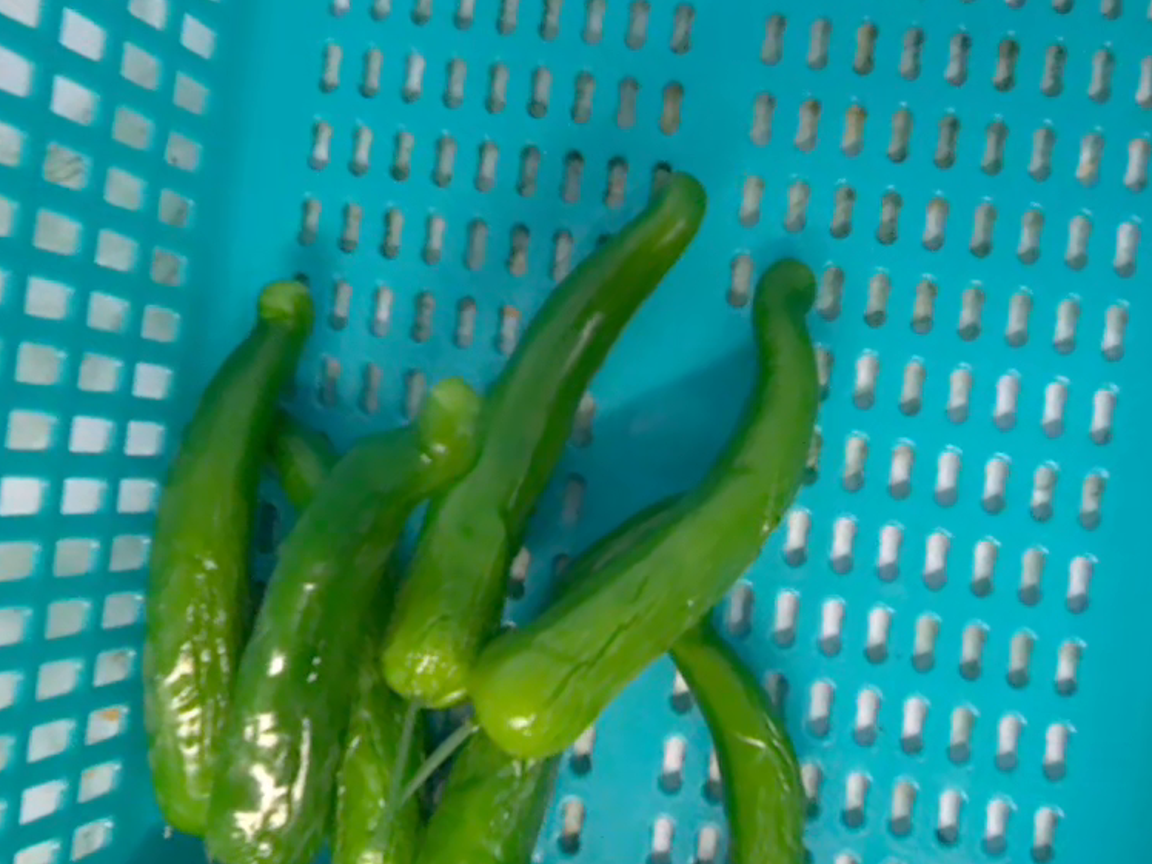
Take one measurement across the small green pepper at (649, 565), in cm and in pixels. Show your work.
Real size ≈ 8.6 cm
Opposite edges: (511, 752), (813, 345)
Size in the image = sqrt((813 - 511)^2 + (752 - 345)^2) = 507 px
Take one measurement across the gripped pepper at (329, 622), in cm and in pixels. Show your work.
Real size ≈ 2.2 cm
Opposite edges: (262, 597), (376, 640)
Size in the image = sqrt((376 - 262)^2 + (640 - 597)^2) = 122 px
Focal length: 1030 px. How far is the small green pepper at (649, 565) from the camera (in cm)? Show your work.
Depth = focal length * real size / size in the image = 1030 * 8.6 / 507 = 17.5 cm
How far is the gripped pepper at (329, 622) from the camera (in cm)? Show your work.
Depth = focal length * real size / size in the image = 1030 * 2.2 / 122 = 18.6 cm
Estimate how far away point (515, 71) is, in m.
0.21
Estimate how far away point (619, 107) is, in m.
0.21
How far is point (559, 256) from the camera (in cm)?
20.9
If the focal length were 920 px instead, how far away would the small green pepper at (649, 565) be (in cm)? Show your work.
Depth = focal length * real size / size in the image = 920 * 8.6 / 507 = 15.6 cm
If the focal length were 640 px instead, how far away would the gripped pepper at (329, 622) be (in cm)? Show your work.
Depth = focal length * real size / size in the image = 640 * 2.2 / 122 = 11.5 cm
